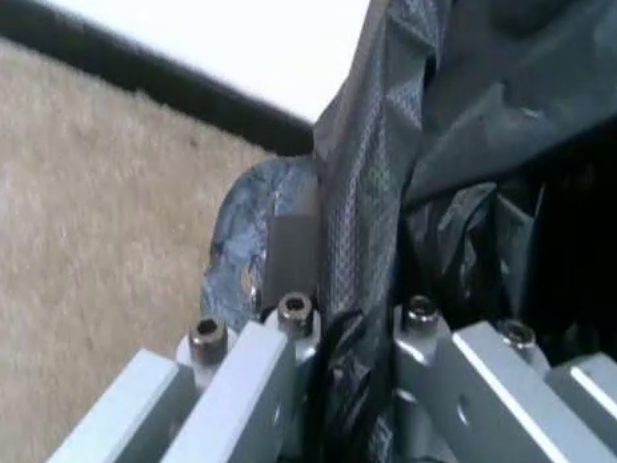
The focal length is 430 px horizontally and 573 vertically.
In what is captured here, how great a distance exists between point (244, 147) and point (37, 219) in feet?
0.771

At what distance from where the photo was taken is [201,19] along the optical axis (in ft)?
1.500

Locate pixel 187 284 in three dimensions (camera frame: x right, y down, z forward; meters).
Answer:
(-0.119, 0.039, 0.422)

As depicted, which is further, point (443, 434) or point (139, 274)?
point (139, 274)

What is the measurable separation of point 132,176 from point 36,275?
0.400 ft

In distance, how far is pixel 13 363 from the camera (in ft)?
1.104

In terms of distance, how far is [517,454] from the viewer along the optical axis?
7.1 centimetres

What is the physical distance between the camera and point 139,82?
501 millimetres

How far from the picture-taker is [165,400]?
7.6cm

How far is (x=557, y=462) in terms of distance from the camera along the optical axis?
0.209ft

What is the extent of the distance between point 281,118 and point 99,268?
0.796 ft

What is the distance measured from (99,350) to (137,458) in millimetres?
334

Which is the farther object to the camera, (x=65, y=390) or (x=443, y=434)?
(x=65, y=390)

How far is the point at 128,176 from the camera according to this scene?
0.455 metres

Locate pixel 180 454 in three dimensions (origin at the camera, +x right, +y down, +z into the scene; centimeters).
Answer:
(-1.9, 2.4, 6.4)

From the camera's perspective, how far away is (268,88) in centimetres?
50.2

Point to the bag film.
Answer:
(509,82)

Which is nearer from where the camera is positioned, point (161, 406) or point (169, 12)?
point (161, 406)
